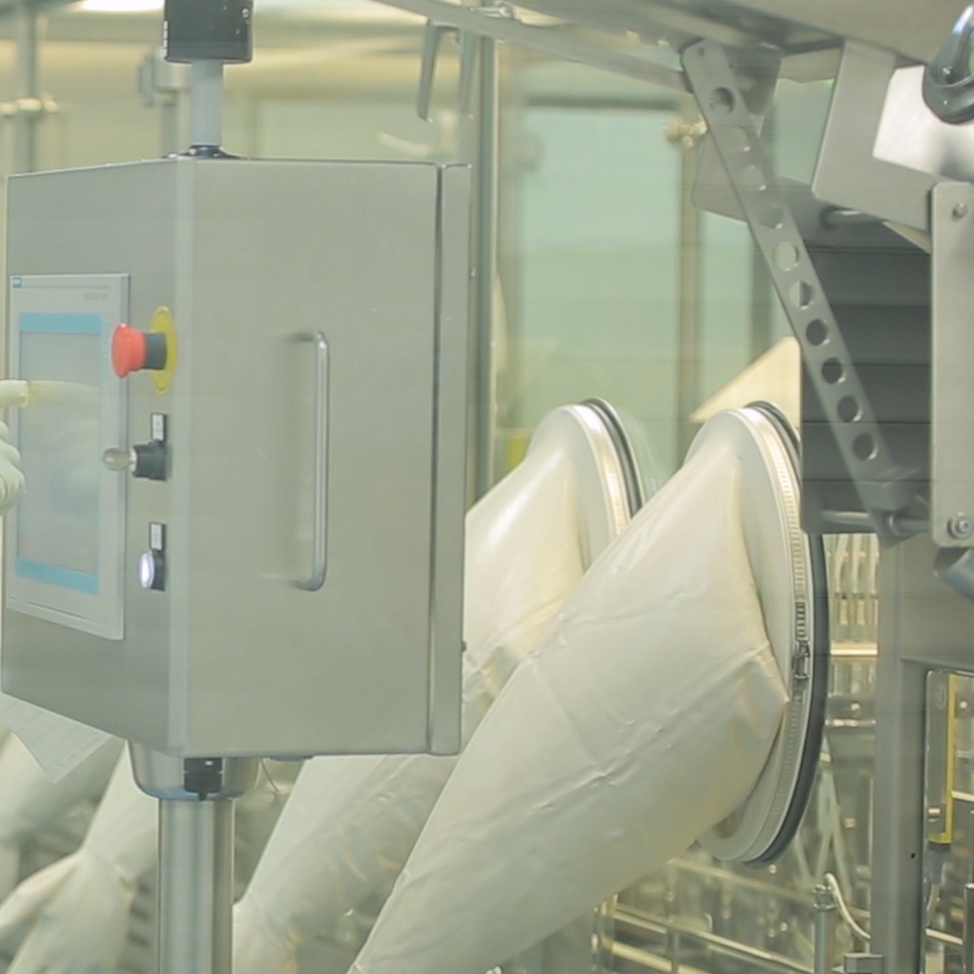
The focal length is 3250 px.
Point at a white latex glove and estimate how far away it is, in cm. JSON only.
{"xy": [574, 773], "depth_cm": 257.2}
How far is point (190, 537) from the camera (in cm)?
237.1
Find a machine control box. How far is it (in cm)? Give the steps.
Pixel: (242, 454)
Opposite edges: (233, 162), (246, 753)
Size in pixels = √((246 - 233)² + (753 - 162)²) = 591 px
Actual size ≈ 43.2 cm
Distance from the camera = focal length · actual size / size in pixels = 3250 · 43.2 / 591 = 237.6 cm
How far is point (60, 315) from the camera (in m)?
2.490
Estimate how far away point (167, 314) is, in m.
2.366
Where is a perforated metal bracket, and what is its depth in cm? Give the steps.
Pixel: (803, 295)
Opposite edges: (698, 42), (905, 536)
Size in pixels = √((905 - 698)² + (536 - 42)²) = 536 px
Actual size ≈ 40.9 cm
Distance from the camera = focal length · actual size / size in pixels = 3250 · 40.9 / 536 = 248.0 cm
